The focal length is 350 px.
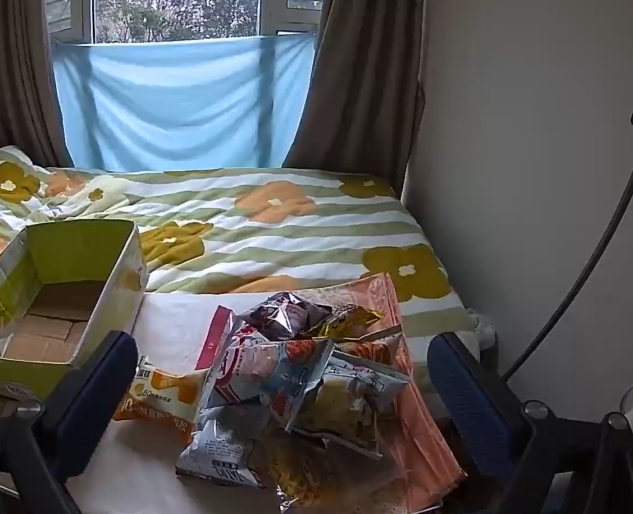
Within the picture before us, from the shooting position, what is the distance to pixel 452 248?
1.225 metres

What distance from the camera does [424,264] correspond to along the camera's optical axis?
97.1 cm

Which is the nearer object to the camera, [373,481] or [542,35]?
[373,481]

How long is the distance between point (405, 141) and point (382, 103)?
21.3 cm

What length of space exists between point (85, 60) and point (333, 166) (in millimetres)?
1341

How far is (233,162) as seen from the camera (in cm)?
163.6

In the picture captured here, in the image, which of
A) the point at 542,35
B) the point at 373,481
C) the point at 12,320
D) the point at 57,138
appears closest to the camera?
the point at 373,481

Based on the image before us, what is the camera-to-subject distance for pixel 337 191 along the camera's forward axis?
132.6 centimetres

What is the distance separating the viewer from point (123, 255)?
422mm

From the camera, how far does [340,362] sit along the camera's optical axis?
0.374 metres

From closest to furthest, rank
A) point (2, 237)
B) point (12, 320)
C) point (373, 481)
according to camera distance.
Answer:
point (373, 481) < point (12, 320) < point (2, 237)

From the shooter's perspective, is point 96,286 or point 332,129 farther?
point 332,129

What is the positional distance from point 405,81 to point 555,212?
3.273 feet

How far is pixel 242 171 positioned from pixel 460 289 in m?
0.966

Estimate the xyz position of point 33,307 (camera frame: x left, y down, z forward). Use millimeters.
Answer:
(515, 104, 472)

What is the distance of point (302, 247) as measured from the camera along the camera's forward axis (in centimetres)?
101.2

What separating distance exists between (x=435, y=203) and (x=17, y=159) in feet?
6.042

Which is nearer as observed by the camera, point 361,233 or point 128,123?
point 361,233

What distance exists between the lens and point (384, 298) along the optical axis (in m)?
0.583

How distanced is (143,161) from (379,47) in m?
1.266

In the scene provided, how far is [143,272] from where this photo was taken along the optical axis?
0.519m

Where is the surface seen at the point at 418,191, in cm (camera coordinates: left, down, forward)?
(-47.4, -29.3, 152.0)

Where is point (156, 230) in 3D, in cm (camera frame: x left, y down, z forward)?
(50.4, -7.9, 101.1)
